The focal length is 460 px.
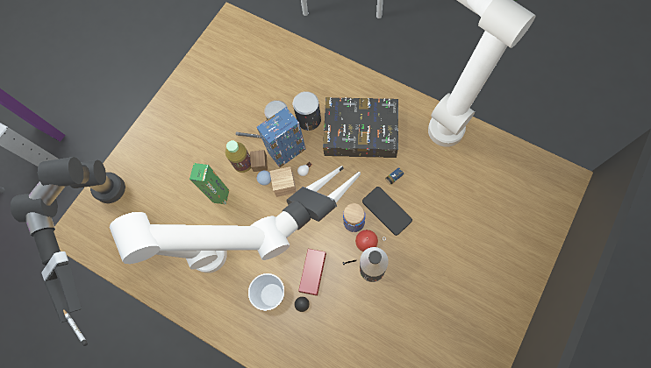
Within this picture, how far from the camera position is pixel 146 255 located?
3.146ft

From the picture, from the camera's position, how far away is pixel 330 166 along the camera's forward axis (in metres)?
1.36

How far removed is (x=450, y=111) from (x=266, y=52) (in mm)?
636

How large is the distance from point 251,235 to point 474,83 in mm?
652

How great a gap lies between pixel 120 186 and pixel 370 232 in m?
0.73

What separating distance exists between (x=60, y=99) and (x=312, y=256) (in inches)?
69.71

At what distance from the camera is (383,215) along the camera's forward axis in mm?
1291

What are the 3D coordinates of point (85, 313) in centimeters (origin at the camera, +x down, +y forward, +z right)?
(54.4, 196.7, -100.7)

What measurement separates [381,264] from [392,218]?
222 mm

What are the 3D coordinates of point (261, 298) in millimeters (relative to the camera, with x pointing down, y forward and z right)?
(308, 1241, -170)

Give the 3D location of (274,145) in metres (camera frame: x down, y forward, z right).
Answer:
(-0.103, 1.224, -0.135)

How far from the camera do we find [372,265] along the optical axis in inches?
42.90

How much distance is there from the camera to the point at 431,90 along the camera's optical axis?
221.5 cm

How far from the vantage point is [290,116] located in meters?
1.22

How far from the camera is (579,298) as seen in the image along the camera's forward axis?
37.84 inches

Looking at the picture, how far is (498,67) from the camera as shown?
223.4 cm

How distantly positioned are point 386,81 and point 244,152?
50.1 cm

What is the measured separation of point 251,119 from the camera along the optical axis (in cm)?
142.4
